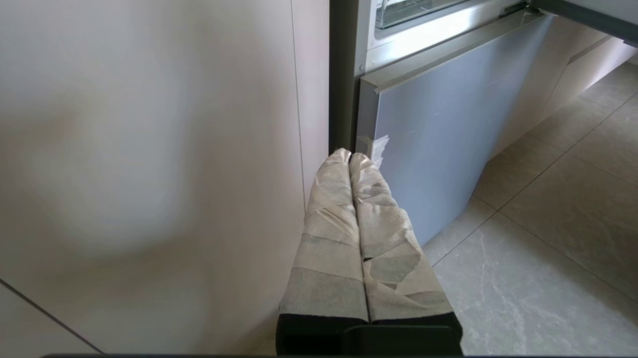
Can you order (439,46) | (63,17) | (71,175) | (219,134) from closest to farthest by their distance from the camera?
(63,17) < (71,175) < (219,134) < (439,46)

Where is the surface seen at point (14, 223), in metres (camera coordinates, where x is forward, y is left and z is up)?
(0.359, 0.328, -0.049)

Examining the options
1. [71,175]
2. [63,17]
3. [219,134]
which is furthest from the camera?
[219,134]

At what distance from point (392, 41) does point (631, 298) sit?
120.4 cm

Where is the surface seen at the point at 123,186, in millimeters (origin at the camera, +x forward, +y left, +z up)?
(420, 246, -9)

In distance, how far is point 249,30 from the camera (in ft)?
1.381

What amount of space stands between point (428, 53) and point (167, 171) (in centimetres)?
49.8

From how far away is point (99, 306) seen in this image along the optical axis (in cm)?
49.8

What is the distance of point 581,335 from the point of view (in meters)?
1.012

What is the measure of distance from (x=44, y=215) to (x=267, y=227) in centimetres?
37.0

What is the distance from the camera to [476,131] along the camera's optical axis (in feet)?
2.965

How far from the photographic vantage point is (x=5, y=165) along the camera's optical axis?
32.6 cm

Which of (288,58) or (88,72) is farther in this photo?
(288,58)

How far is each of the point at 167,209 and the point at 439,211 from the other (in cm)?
85.5

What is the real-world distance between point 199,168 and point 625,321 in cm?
134.2

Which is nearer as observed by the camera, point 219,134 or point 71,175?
point 71,175

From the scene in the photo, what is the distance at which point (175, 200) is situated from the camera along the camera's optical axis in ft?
1.593

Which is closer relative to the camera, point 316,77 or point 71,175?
point 71,175

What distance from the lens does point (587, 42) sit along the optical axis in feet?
4.592

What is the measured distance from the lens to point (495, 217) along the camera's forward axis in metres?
1.322

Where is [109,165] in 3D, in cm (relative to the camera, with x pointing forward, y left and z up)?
(39.4, 24.8, 1.6)

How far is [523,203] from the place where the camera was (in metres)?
1.368

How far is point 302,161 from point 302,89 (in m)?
0.150
